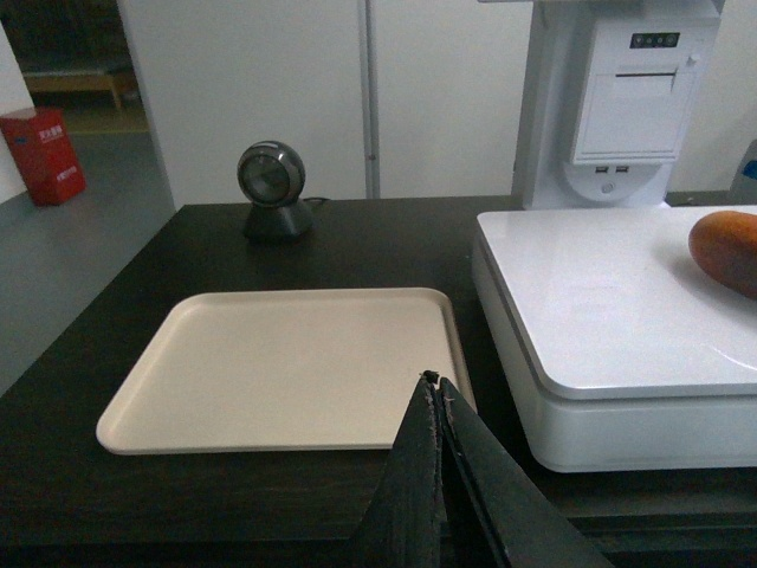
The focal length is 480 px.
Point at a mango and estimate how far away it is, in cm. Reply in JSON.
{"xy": [726, 251], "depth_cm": 36.5}
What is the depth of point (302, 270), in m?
0.61
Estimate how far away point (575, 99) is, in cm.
51.3
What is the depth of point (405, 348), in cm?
46.1
